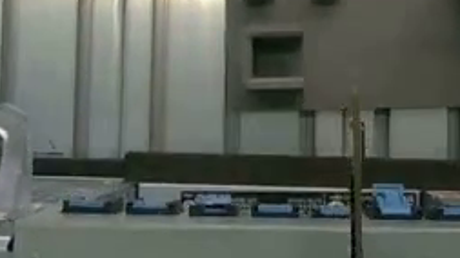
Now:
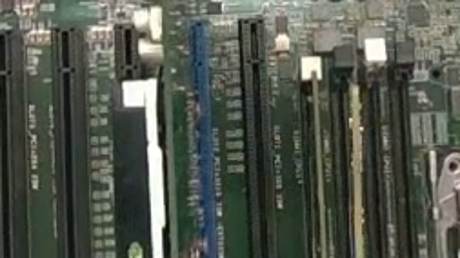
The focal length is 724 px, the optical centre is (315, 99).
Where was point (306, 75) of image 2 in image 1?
out of view
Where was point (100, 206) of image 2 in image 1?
out of view
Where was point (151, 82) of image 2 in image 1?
out of view
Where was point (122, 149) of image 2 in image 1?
out of view
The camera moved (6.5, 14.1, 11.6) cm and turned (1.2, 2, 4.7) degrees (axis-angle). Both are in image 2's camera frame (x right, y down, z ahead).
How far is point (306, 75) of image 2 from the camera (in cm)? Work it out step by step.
In image 1: out of view, so can't triangulate
Depth by eye ~ 22.7 cm
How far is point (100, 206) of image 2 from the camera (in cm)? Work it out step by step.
In image 1: out of view, so can't triangulate
Depth by eye ~ 23.6 cm
